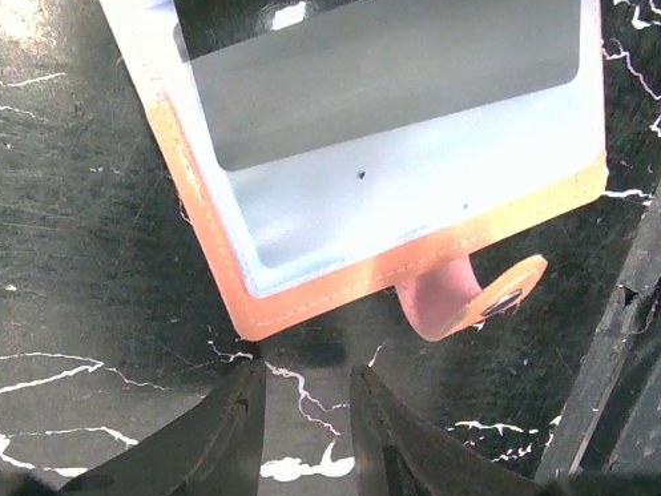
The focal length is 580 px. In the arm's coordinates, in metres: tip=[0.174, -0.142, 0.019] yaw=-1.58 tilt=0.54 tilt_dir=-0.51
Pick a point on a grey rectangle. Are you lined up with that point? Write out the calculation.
Grey rectangle: at (430, 49)
Where the gripper would land: (298, 366)
Gap right in the image ≈ 0.026 m
Gap up in the image ≈ 0.077 m
Image right, in the arm's axes = (cos(yaw), sin(yaw)) = (cos(-1.58), sin(-1.58)) = (-0.009, -1.000)
Image up, in the arm's axes = (-sin(yaw), cos(yaw)) = (1.000, -0.009)
Move = gap right × image right + gap up × image up = 0.026 × (-0.009, -1.000) + 0.077 × (1.000, -0.009) = (0.077, -0.027) m
New position = tip + move = (0.174, -0.142) + (0.077, -0.027) = (0.251, -0.169) m
Length of the move = √(0.077² + (-0.027)²) = 0.082 m
Lined up (within 0.02 m)? 0.082 ≥ 0.02, so no
